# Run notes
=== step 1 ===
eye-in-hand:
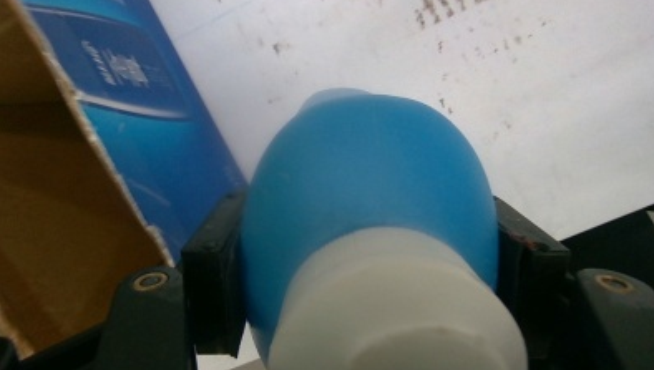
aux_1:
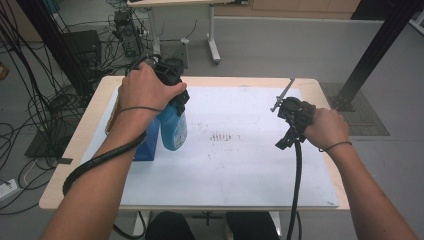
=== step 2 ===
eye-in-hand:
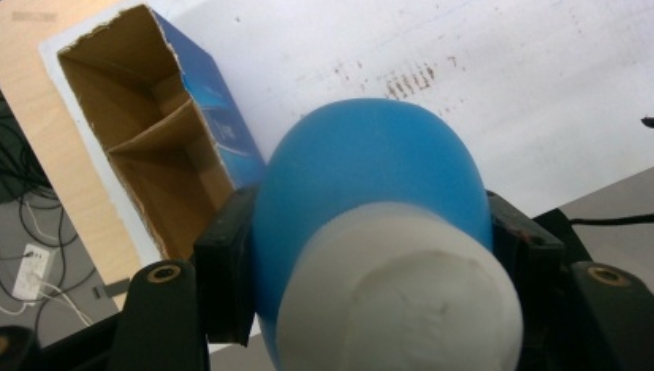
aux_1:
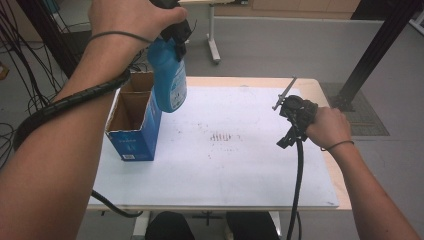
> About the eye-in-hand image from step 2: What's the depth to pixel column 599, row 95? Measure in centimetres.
44.1
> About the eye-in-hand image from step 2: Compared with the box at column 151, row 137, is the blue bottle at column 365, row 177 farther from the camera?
No.
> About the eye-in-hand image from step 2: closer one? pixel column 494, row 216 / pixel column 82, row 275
pixel column 494, row 216
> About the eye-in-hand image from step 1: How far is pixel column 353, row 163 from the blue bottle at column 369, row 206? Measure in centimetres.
1.0
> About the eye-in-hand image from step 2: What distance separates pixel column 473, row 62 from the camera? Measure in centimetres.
44.6
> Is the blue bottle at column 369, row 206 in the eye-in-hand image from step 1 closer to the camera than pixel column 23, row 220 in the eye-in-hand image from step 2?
Yes.
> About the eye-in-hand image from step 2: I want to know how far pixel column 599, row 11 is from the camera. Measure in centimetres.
43.2
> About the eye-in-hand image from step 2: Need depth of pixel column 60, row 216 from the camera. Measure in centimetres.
120.6
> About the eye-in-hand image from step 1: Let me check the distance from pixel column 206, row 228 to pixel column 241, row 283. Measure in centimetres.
1.5
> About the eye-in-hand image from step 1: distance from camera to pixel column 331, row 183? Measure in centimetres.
7.4
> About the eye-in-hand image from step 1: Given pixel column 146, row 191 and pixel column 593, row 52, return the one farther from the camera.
pixel column 593, row 52
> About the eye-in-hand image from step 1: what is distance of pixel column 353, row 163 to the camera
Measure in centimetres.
7.5
